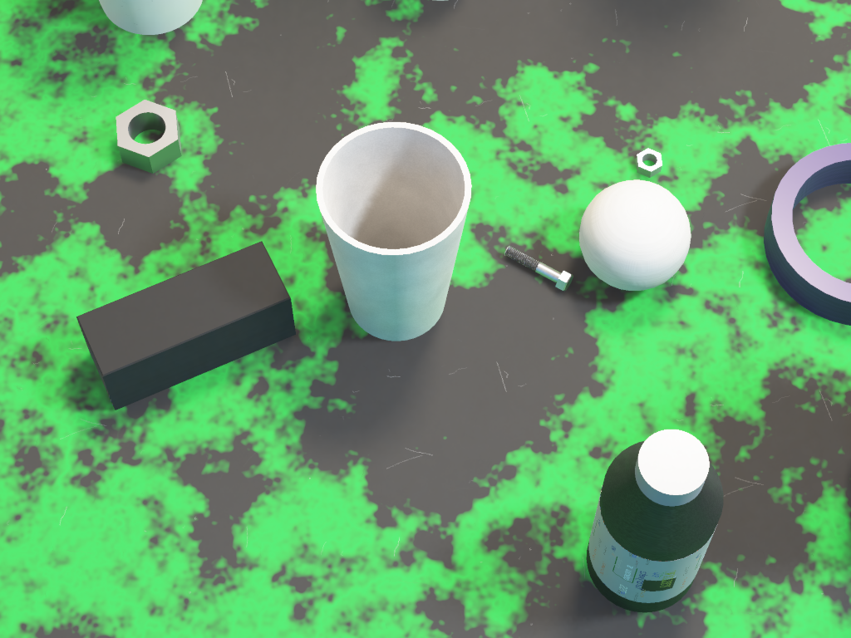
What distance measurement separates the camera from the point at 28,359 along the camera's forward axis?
0.911 m

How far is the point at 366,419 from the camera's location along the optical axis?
89.6cm

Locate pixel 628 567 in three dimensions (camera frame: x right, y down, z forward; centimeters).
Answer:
(9.2, 11.2, 80.3)

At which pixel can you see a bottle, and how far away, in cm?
[654, 522], 76.6 cm

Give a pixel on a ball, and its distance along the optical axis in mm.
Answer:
(635,235), 884 mm

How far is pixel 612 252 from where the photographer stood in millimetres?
889

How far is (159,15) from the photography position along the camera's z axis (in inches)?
38.79

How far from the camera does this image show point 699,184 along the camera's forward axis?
95.9cm

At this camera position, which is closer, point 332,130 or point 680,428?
point 680,428

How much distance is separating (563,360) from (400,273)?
12.1 centimetres

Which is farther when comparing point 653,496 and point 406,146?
point 406,146

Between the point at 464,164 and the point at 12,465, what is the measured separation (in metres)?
0.271

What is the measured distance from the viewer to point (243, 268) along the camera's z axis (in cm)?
88.8

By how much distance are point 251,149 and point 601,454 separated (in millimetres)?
255

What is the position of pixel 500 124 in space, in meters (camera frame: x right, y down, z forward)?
(0.041, -0.107, 0.976)

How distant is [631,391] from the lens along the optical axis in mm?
903

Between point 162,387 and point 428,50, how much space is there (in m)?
0.249

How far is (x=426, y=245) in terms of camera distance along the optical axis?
32.09 inches

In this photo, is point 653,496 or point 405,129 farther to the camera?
point 405,129
